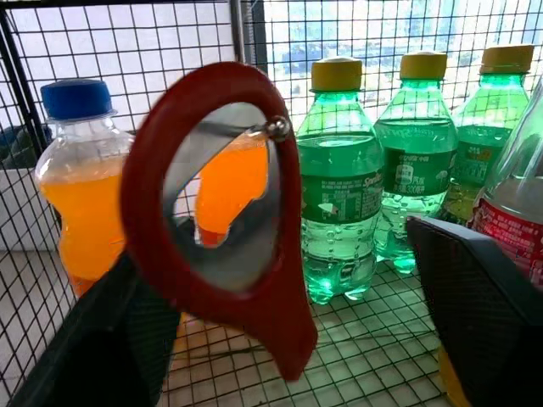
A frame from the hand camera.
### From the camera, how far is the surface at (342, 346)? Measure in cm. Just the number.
21.5

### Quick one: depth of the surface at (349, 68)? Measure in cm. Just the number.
19.6

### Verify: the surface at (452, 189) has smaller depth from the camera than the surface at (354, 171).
No

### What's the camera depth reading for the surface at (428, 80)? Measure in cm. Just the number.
22.6

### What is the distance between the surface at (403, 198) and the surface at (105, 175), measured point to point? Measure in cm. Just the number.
19.2

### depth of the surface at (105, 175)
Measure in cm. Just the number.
15.9

